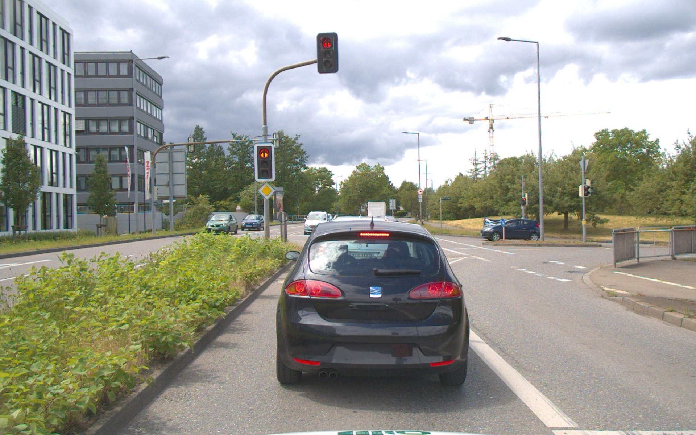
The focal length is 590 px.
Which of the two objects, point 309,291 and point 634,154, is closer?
point 309,291

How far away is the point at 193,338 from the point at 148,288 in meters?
2.35

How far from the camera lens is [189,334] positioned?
6106 mm

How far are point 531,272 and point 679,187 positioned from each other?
38.9 m

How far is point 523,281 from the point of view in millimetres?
14155

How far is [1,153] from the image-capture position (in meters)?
41.8

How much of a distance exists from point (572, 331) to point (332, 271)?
4.44 meters

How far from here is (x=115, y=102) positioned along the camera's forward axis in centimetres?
7644

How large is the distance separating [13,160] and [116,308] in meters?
32.6

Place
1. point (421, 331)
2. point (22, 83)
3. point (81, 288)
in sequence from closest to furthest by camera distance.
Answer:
point (421, 331) → point (81, 288) → point (22, 83)

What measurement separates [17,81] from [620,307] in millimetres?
46900

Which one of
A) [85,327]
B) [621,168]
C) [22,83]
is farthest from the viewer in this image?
[621,168]

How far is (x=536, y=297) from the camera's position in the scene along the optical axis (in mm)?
11191

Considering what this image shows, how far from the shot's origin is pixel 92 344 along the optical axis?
509 cm

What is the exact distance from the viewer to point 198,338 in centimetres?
650

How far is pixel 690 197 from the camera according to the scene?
4287 cm

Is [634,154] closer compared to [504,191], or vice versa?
[504,191]

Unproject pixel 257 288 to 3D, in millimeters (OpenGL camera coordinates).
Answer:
(-1845, -1348, -11194)

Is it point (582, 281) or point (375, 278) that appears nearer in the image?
point (375, 278)

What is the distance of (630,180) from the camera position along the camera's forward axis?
205 ft

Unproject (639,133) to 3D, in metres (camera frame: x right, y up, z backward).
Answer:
(30.95, 8.31, -63.47)

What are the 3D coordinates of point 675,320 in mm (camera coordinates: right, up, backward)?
(4767, -1505, -8676)

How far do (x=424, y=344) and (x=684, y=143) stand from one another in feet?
173
